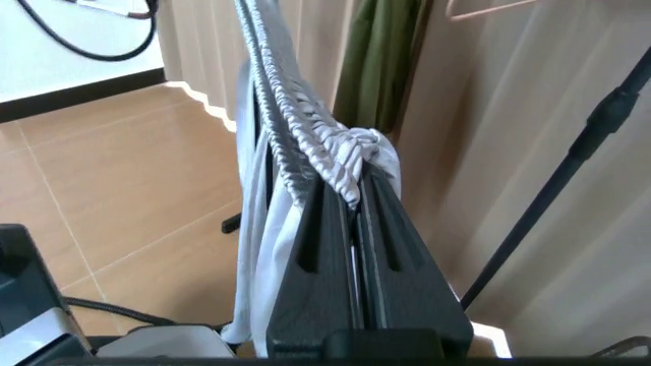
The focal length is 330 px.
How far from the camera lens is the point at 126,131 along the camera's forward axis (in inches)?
64.78

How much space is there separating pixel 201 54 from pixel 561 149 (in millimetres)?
1252

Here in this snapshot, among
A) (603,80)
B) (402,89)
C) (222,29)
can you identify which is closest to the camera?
(603,80)

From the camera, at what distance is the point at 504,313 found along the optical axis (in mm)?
959

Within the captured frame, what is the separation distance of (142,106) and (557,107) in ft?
6.13

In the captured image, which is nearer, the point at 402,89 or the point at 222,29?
the point at 402,89

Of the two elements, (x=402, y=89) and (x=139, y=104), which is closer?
(x=402, y=89)

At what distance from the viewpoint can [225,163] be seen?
150.6cm

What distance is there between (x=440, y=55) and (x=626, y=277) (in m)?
0.61

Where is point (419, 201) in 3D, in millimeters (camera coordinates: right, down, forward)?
(270, 46, 961)

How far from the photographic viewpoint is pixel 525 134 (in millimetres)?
680

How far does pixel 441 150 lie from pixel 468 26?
0.945 ft

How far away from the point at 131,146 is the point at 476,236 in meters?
1.52

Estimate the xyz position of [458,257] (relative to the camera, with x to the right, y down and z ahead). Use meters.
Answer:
(0.381, 0.207, 0.961)

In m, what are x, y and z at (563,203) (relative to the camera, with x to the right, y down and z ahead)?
(0.499, 0.038, 0.699)

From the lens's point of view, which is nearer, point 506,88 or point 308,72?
point 506,88

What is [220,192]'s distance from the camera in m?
1.40

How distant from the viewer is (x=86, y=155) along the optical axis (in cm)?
153.2

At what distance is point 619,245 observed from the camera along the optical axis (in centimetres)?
67.3

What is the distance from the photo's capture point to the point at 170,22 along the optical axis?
133.6cm

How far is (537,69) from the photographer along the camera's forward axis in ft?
2.00

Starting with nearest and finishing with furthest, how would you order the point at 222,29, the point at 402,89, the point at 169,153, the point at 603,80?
the point at 603,80
the point at 402,89
the point at 222,29
the point at 169,153

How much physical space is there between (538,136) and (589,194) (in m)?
0.15
